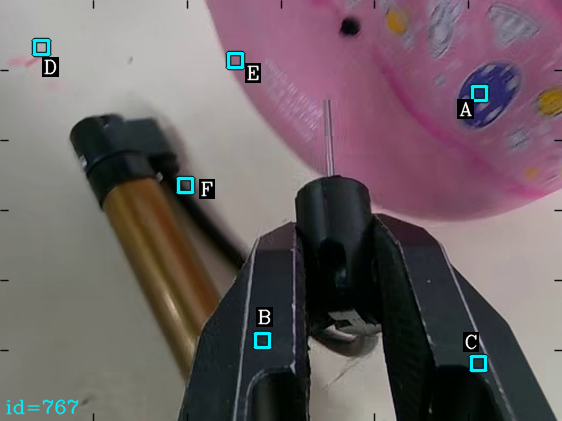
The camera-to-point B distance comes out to 6 cm.
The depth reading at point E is 19 cm.
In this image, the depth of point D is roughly 28 cm.
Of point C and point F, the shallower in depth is point C.
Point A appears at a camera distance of 15 cm.
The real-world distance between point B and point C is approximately 3 cm.
